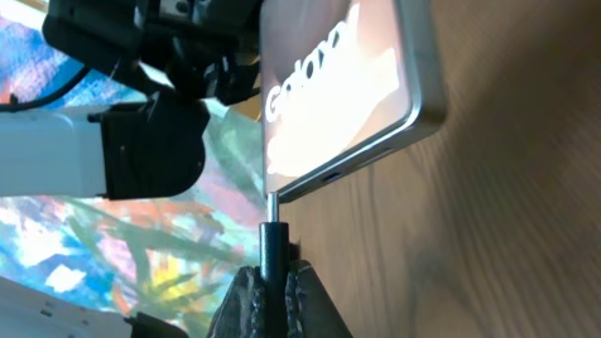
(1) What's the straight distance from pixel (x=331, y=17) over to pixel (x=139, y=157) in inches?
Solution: I get 7.2 inches.
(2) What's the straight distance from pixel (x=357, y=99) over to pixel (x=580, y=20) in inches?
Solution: I get 10.2 inches.
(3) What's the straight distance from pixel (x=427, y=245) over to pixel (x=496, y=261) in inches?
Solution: I get 2.5 inches.
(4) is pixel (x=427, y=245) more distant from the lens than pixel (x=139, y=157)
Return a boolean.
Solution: true
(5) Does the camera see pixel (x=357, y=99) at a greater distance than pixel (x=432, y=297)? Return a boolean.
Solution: false
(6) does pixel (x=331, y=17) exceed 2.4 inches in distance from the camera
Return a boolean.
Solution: true
